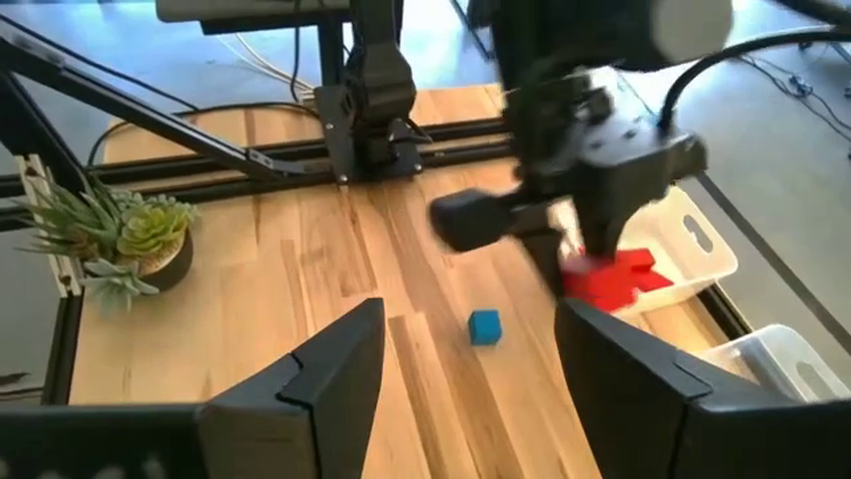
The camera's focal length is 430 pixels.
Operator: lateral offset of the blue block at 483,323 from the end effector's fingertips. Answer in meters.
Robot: right by 0.047 m
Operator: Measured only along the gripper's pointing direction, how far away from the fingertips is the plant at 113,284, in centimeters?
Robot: 26.6 cm
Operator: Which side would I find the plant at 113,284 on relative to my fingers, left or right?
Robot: left
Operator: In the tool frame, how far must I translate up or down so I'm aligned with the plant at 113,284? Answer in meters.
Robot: down by 0.124 m
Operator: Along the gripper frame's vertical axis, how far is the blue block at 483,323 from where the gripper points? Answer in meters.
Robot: down by 0.200 m
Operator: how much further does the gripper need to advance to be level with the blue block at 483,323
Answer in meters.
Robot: 0.323 m
